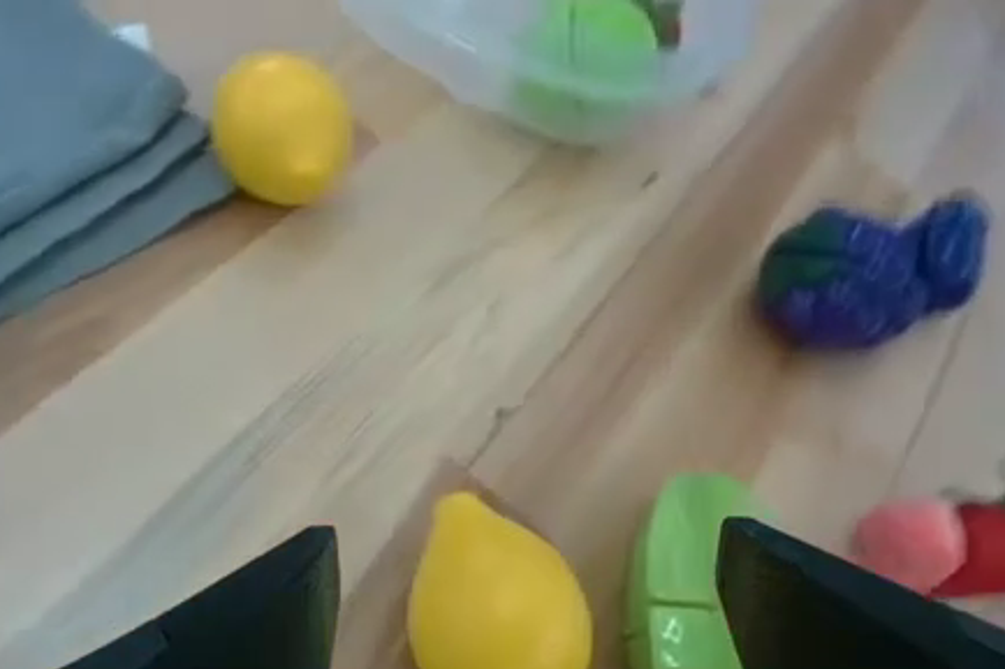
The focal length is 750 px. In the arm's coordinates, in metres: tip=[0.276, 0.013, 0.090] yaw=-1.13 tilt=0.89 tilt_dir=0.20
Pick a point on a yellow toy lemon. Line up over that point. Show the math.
Yellow toy lemon: at (499, 605)
Where the gripper would land: (407, 660)
Offset right in the picture: about 0.017 m
Offset up in the picture: about 0.010 m
Picture right, in the arm's axes = (cos(yaw), sin(yaw)) = (cos(-1.13), sin(-1.13)) = (0.427, -0.904)
Picture up, in the arm's axes = (-sin(yaw), cos(yaw)) = (0.904, 0.427)
Move = offset right * picture right + offset up * picture up = 0.017 * (0.427, -0.904) + 0.010 * (0.904, 0.427) = (0.016, -0.011) m
Goal = tip + move = (0.276, 0.013) + (0.016, -0.011) = (0.292, 0.002) m
Length of the move = sqrt(0.016^2 + (-0.011)^2) = 0.019 m
Already lined up (within 0.02 m)? 0.019 < 0.02, so yes
